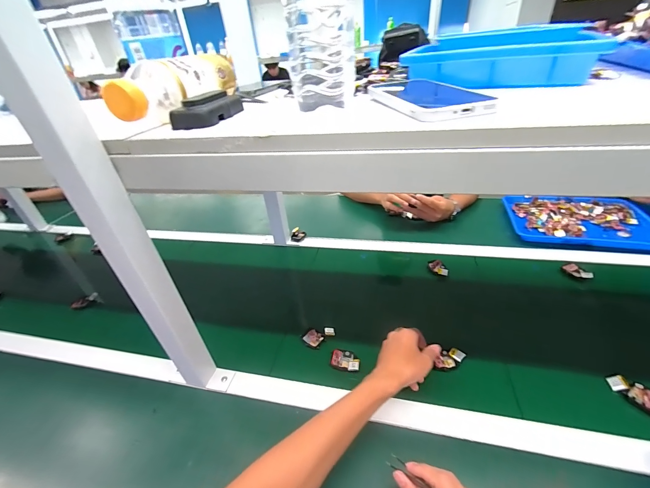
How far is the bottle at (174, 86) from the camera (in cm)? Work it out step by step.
Opposite edges: (102, 97), (236, 83)
Physical size ≈ 17.3 cm
Size in pixels = √((236 - 102)² + (97 - 83)²) = 135 px
Focal length ≈ 300 px
Distance = focal length · physical size / size in pixels = 300 · 17.3 / 135 = 38.4 cm
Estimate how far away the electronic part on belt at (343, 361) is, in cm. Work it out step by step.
Opposite edges: (330, 361), (360, 361)
Physical size ≈ 5.5 cm
Size in pixels = 360 - 330 = 30 px
Distance = focal length · physical size / size in pixels = 300 · 5.5 / 30 = 55.0 cm
